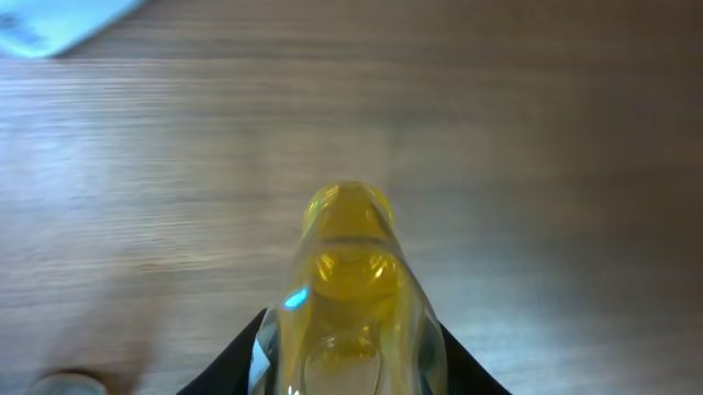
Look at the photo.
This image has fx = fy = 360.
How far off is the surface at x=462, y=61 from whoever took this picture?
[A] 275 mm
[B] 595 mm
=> A
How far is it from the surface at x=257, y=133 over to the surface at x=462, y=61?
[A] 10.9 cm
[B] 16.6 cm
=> B
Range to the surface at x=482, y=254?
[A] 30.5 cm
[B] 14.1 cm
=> A
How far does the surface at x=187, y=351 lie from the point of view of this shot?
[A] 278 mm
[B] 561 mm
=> A
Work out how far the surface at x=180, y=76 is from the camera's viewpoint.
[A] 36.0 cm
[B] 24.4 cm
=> B
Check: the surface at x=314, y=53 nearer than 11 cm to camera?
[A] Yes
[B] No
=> B
